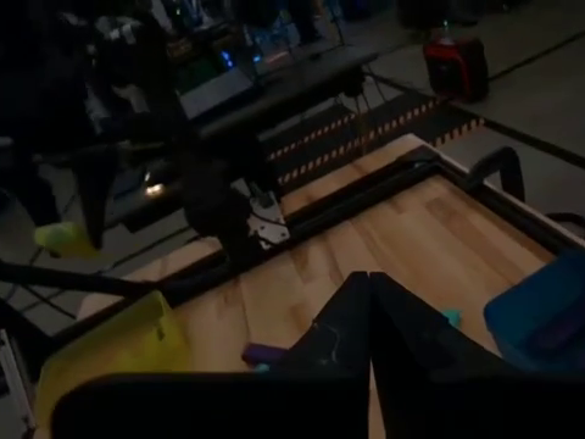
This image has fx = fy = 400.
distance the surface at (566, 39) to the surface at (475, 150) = 1.62 m.
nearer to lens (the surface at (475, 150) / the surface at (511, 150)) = The surface at (511, 150).
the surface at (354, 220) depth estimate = 0.67 m.
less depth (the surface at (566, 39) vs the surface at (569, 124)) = The surface at (569, 124).
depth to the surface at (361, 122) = 3.21 m.
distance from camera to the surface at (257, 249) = 0.69 m.
